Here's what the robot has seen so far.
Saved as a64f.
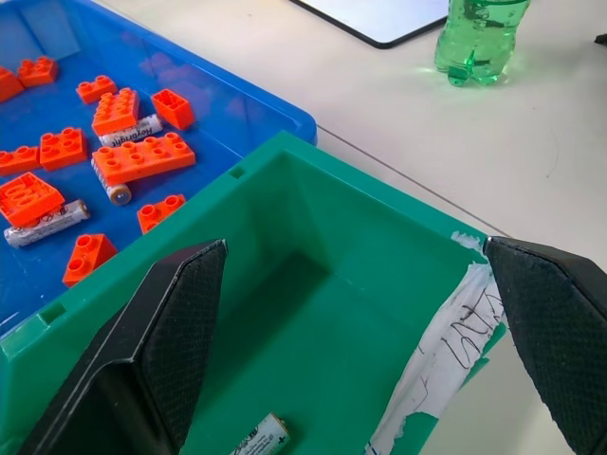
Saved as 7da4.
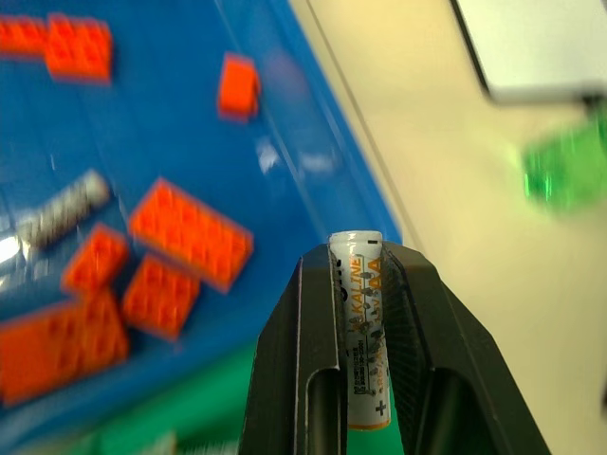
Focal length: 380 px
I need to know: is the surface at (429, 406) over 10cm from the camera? No.
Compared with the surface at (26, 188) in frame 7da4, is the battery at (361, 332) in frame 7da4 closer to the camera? Yes.
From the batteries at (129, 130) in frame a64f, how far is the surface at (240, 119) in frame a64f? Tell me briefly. roughly 10.6cm
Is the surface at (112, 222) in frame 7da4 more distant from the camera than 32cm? No.
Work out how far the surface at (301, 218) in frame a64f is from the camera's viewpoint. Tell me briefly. About 20.8cm.
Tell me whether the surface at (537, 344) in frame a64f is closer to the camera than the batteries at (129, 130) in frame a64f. Yes.
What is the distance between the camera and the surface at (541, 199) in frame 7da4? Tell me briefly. 28.5cm.
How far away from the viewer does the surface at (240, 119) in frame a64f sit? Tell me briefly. Roughly 25.9cm.
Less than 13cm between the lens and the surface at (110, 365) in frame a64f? Yes.
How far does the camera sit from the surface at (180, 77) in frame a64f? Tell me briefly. About 28.2cm from the camera.
